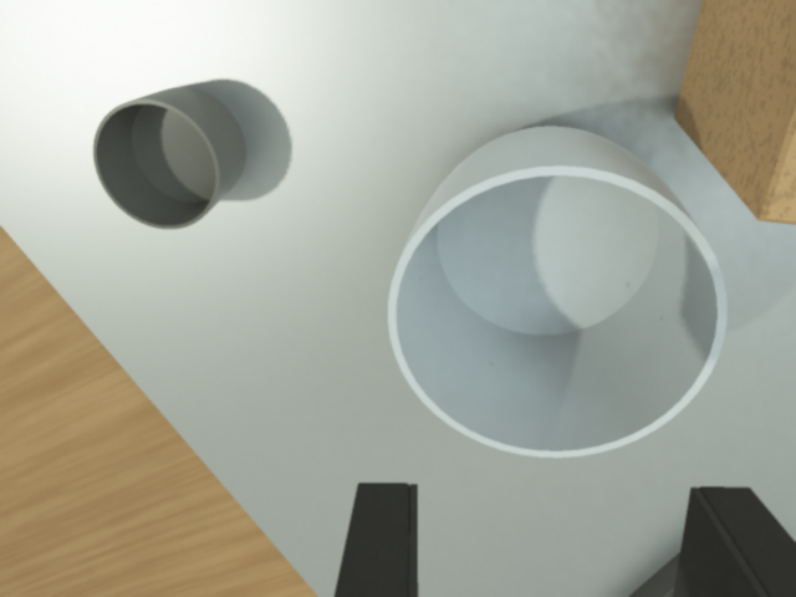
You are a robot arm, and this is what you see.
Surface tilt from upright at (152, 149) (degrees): 90
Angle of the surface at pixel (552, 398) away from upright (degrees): 3
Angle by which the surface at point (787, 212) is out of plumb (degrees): 90
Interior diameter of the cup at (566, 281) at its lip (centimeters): 6.8
